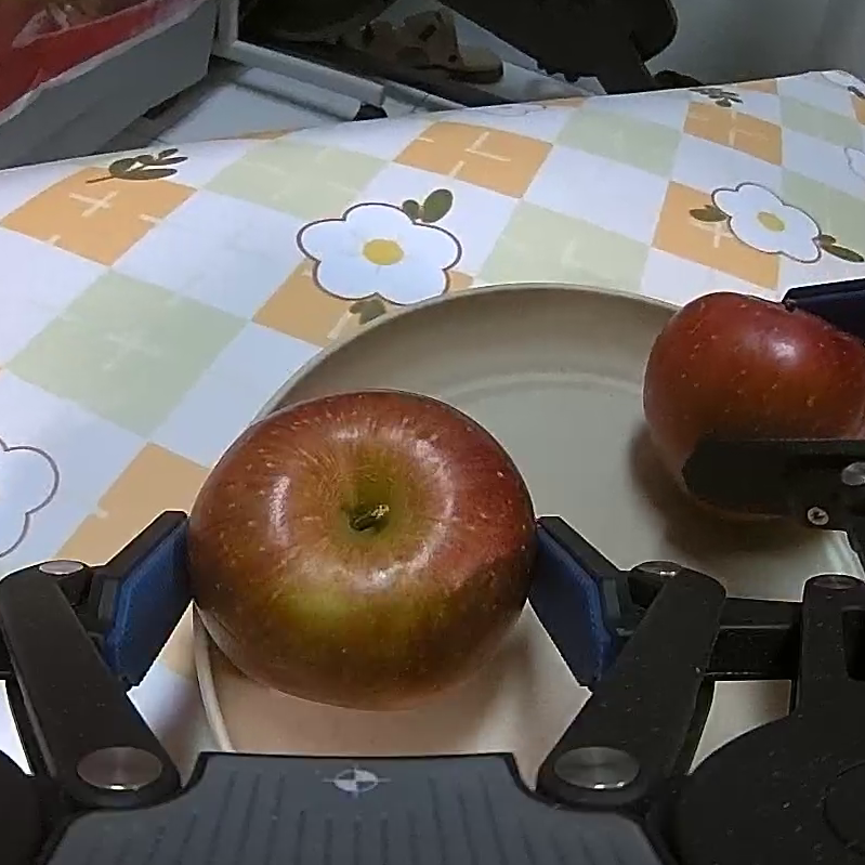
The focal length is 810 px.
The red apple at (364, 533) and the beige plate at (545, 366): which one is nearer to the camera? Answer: the red apple
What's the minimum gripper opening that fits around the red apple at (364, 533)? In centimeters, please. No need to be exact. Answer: ~6 centimeters
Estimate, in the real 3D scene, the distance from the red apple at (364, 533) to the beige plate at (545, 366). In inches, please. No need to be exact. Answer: ~5 inches
